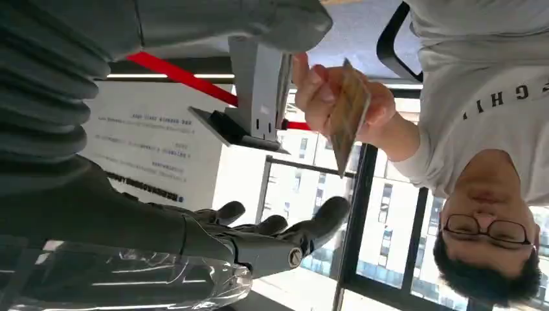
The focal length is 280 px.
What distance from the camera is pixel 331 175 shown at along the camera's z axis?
389.8 cm

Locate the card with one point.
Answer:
[350,113]

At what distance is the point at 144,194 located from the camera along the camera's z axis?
3.640 m

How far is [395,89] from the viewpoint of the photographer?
3.530m

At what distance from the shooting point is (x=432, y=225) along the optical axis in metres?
3.121

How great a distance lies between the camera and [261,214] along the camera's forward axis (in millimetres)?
4247
